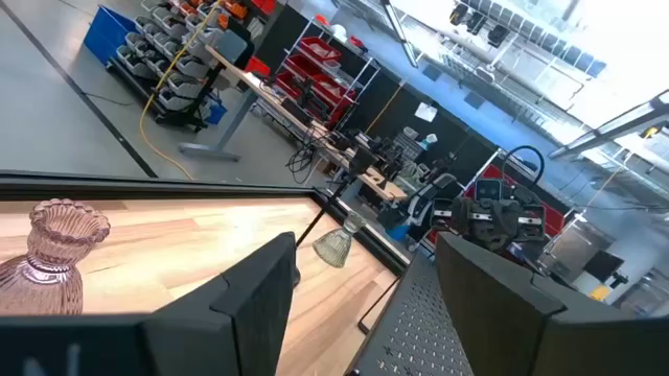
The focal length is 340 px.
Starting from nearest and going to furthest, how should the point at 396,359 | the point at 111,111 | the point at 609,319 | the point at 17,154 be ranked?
1. the point at 609,319
2. the point at 396,359
3. the point at 17,154
4. the point at 111,111

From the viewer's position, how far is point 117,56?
2.99 metres

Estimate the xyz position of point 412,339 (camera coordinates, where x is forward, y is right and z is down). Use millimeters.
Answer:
(234, 52, 103)

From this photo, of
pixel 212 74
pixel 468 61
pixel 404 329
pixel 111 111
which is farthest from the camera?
pixel 468 61

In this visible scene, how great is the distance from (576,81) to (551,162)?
94.5 centimetres

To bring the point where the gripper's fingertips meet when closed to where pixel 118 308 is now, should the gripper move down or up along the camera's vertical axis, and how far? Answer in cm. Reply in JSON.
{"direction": "down", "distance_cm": 7.5}

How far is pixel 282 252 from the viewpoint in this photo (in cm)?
9.0

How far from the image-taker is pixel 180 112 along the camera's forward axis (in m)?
2.98

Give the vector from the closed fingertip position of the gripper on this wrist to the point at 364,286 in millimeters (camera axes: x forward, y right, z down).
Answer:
(497, 38, 152)

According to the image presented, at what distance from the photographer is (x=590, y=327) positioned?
50 millimetres

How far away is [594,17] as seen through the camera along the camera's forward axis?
300.2cm

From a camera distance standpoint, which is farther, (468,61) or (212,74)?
(468,61)

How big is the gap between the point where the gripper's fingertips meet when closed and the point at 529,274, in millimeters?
48

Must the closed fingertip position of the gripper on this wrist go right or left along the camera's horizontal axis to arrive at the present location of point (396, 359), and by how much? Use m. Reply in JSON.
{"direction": "right", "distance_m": 0.025}

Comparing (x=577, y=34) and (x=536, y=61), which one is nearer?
(x=577, y=34)

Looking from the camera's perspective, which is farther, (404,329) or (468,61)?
(468,61)

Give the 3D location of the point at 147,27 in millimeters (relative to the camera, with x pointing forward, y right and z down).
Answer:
(2858, -1614, -1399)

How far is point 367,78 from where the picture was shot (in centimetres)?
473.8

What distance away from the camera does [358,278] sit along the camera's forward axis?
2.035 feet

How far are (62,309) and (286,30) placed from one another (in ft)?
17.35

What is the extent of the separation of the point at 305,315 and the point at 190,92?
293.4 centimetres

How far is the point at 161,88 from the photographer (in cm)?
277.3

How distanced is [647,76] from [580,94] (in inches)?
25.32

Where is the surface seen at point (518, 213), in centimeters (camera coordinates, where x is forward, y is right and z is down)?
(54.6, 29.5, 3.6)

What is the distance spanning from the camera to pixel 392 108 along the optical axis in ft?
15.19

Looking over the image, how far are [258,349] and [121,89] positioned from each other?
3.51 meters
